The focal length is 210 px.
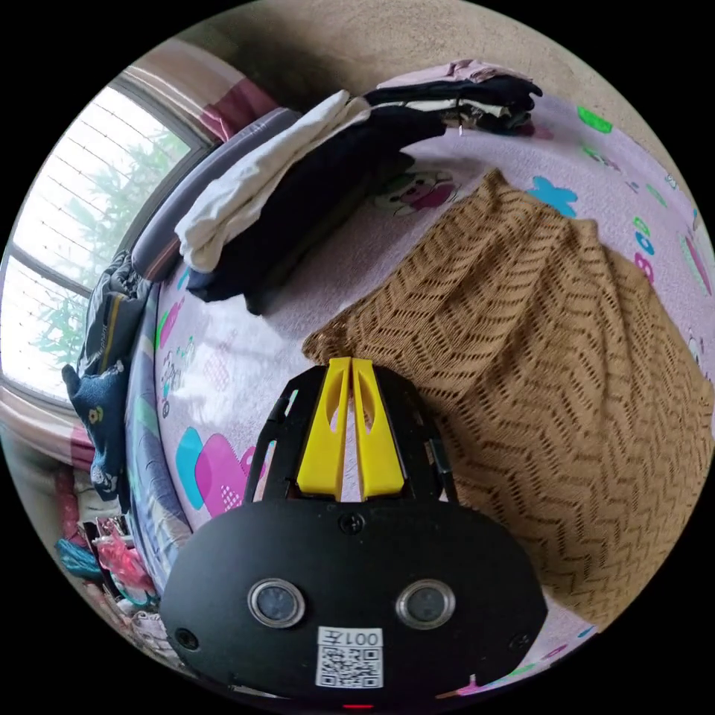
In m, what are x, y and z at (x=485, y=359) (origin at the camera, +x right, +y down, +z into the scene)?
(0.092, -0.003, 0.137)

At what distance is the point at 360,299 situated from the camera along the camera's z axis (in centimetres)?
20.6

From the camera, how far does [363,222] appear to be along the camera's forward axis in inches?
10.23

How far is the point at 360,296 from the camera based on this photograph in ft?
0.742

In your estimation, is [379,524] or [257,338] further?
[257,338]

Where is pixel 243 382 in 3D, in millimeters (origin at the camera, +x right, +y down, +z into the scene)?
(-167, 27, 272)

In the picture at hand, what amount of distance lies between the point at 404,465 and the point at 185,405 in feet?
1.543

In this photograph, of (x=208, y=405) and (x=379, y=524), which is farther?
(x=208, y=405)

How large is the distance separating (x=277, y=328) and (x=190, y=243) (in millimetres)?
156

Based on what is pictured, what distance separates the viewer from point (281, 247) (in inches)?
8.98

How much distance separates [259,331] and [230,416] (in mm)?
134

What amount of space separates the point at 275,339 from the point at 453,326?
21.6 cm

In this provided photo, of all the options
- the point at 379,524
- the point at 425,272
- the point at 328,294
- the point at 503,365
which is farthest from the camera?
the point at 328,294

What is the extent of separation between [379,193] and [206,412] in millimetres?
464

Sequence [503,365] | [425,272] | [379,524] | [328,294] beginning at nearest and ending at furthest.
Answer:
[379,524]
[503,365]
[425,272]
[328,294]

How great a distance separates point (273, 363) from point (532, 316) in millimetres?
280

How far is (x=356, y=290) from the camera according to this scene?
23.0 centimetres

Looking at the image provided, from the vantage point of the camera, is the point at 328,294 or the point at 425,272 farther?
the point at 328,294

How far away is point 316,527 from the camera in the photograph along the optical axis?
0.145ft

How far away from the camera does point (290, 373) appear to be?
240 millimetres

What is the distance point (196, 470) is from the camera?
288mm

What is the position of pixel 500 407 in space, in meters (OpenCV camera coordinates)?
(0.100, 0.031, 0.127)

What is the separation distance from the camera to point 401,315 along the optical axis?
0.578 feet
